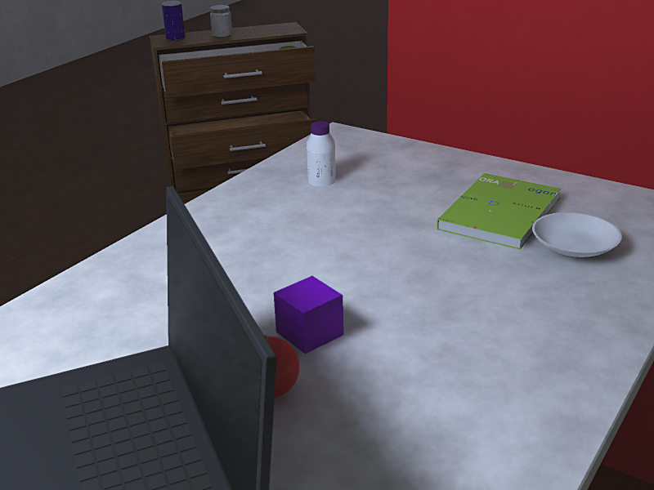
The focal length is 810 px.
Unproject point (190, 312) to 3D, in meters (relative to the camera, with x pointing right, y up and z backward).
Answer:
(-0.137, -0.067, -0.807)

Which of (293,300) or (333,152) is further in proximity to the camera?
(333,152)

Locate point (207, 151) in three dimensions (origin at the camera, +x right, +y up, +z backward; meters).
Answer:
(-0.408, 0.319, -2.760)

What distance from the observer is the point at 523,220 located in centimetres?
117.4

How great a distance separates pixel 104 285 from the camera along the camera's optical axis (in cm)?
107.9

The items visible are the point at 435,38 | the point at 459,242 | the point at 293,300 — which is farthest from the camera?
the point at 435,38

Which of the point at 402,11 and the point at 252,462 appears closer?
the point at 252,462

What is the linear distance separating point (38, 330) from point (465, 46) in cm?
102.9

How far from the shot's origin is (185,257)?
796 mm

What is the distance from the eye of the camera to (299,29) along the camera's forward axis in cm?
282.4

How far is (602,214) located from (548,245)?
17.6cm

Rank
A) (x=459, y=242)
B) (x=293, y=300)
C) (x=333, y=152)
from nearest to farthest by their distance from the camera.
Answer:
(x=293, y=300), (x=459, y=242), (x=333, y=152)

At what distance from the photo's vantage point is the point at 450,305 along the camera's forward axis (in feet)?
3.328

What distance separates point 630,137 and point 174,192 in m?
1.005

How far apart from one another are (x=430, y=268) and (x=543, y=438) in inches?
13.51

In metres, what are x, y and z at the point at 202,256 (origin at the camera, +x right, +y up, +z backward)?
(-0.113, -0.011, -0.735)

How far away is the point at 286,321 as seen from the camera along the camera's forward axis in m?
0.944

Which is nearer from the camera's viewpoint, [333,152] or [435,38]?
[333,152]

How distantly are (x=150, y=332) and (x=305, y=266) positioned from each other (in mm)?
238

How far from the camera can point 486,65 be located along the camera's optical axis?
1.620 m

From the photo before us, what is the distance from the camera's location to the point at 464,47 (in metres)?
1.629

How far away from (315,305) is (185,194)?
2.084 meters

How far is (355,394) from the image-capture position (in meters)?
0.870
